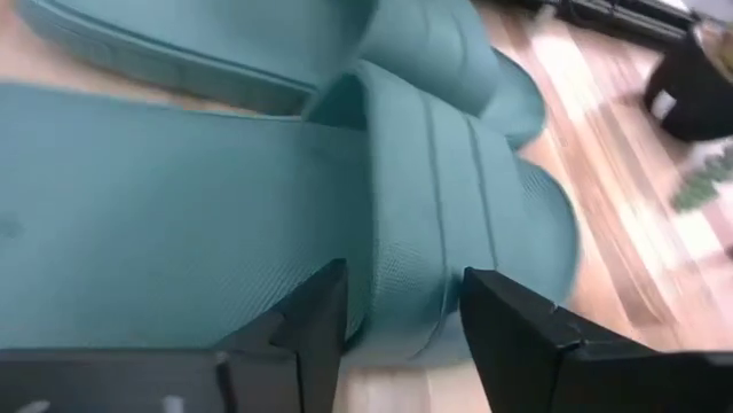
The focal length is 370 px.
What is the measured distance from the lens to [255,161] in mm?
156

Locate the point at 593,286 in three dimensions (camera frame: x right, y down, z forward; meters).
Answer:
(0.124, 0.043, 0.203)

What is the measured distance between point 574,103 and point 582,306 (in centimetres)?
17.4

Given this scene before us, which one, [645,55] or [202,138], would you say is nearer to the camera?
[202,138]

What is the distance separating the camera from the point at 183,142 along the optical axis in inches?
5.94

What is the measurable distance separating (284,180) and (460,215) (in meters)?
0.08

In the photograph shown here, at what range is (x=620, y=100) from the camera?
32.4cm

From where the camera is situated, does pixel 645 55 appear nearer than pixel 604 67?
No

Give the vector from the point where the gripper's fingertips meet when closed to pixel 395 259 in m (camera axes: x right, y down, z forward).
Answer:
(-0.003, -0.005, -0.012)

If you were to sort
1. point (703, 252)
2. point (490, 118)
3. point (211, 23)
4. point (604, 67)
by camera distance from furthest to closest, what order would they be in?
point (604, 67) → point (703, 252) → point (490, 118) → point (211, 23)

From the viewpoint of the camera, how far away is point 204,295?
124 millimetres

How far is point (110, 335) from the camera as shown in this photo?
112 millimetres

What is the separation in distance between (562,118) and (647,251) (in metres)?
0.11

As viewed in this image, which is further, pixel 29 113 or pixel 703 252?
pixel 703 252

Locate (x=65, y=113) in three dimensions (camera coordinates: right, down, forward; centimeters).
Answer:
(-11.6, -3.7, 14.1)

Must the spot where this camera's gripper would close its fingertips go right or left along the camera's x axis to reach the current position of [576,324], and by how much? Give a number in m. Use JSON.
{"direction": "right", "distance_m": 0.028}

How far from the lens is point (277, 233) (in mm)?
142

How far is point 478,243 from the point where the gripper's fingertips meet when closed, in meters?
0.03

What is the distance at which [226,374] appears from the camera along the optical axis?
0.04 meters

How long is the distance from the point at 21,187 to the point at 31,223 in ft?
0.05

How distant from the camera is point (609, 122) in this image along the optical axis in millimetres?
298

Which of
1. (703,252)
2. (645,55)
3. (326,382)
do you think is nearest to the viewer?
(326,382)

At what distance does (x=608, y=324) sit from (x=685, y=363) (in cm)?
18.7

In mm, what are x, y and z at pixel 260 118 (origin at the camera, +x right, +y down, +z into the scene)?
(-49, -41, 169)

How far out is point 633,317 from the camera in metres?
0.20

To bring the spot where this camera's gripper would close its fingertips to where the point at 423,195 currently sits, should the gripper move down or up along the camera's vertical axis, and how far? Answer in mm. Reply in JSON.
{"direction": "up", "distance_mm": 22}
